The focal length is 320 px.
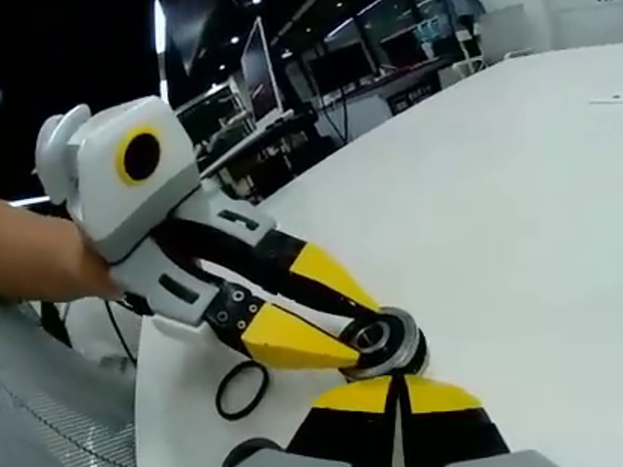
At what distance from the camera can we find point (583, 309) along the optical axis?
0.096 m

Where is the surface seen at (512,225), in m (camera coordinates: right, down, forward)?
(0.123, -0.005, 0.170)

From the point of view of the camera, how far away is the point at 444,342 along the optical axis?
0.132 m

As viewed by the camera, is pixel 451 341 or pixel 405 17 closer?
pixel 451 341

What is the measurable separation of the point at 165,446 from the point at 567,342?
24.5cm

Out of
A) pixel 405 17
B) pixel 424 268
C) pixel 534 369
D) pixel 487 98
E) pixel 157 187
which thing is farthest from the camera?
pixel 405 17

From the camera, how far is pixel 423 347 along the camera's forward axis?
0.127 metres

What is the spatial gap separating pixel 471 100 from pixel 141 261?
0.565 meters

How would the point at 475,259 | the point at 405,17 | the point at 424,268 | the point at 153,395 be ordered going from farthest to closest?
the point at 405,17 → the point at 153,395 → the point at 424,268 → the point at 475,259

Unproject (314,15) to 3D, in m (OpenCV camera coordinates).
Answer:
(-0.142, -3.166, 3.928)

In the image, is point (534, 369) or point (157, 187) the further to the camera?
point (157, 187)

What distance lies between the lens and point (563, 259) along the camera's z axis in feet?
0.405

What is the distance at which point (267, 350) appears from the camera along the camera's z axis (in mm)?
128

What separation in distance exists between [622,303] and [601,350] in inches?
1.03

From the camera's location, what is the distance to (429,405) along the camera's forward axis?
7.9cm

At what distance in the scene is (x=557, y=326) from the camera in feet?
0.327

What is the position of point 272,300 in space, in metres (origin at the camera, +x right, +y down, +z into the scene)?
(-0.033, 0.054, 0.258)

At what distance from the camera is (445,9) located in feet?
5.780

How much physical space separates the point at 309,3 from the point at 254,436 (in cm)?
494.1

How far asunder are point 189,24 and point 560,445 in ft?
3.241

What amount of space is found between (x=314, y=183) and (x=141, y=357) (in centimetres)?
35.7

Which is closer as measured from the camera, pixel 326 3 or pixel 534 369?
pixel 534 369

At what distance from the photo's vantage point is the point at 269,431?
14.3 centimetres
